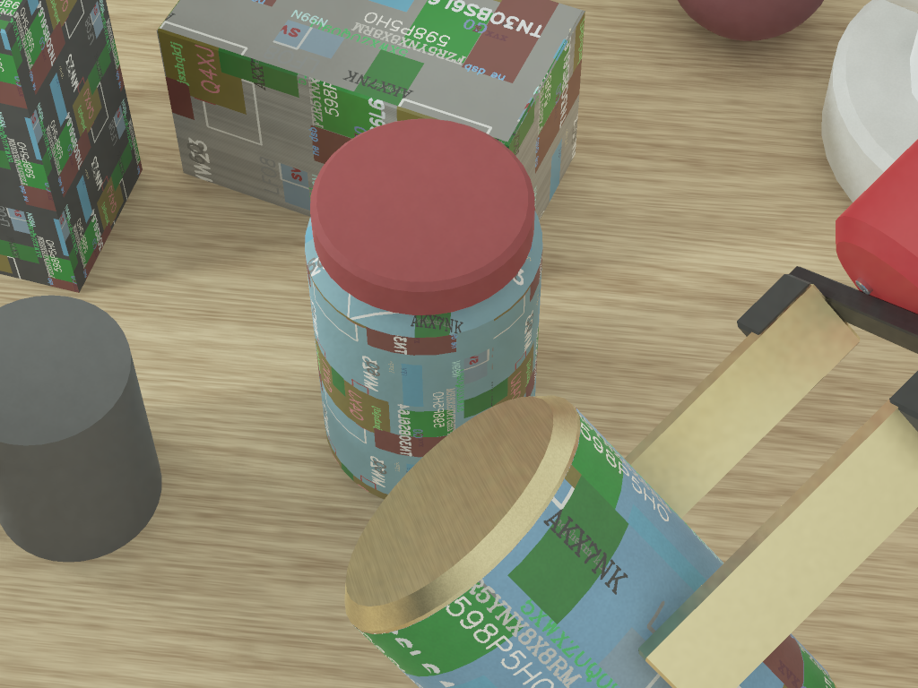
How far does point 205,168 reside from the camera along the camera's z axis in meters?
0.699

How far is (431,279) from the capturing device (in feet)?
1.722

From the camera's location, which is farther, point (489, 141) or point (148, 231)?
point (148, 231)

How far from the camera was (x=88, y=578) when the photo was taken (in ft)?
1.995

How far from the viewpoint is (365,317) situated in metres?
0.540

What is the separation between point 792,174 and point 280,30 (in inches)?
7.94

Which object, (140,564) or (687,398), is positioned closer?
(687,398)

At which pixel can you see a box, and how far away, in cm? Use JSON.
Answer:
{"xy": [361, 75], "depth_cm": 63.2}

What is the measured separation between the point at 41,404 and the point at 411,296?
0.121 m

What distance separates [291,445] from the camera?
0.637 metres

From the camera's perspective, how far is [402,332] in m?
0.538

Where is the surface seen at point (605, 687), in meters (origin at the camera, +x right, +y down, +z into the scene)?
(0.033, 0.078, 0.426)

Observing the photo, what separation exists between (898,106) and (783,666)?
0.291m

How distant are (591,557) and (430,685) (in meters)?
0.051

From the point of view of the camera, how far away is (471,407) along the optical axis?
1.878 ft

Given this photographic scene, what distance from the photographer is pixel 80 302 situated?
0.584 metres

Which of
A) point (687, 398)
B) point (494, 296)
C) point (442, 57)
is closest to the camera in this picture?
point (687, 398)

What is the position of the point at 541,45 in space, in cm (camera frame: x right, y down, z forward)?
(2.8, -10.2, 64.0)
